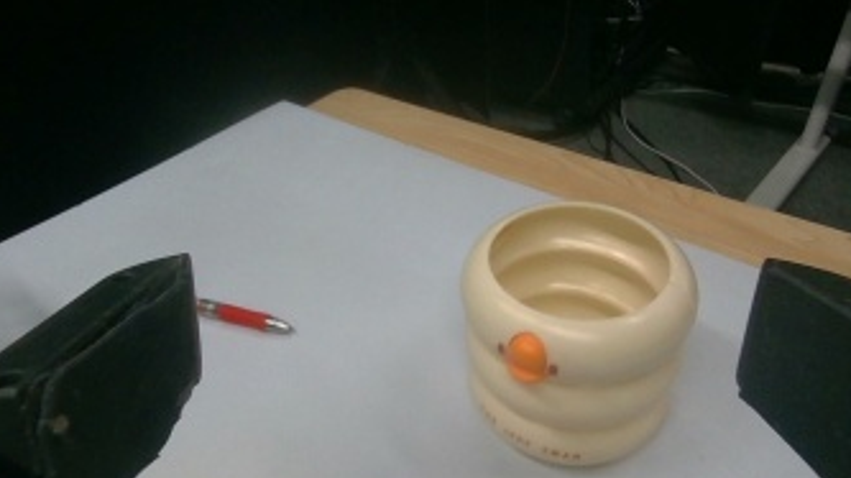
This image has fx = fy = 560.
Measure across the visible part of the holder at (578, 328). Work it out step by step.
Actual span ≈ 12.7 cm
Opposite edges: (578, 203), (578, 466)
Apparent span = 466 - 203 = 263 px
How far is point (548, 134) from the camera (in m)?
1.677
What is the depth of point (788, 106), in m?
1.710
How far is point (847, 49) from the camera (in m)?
1.304
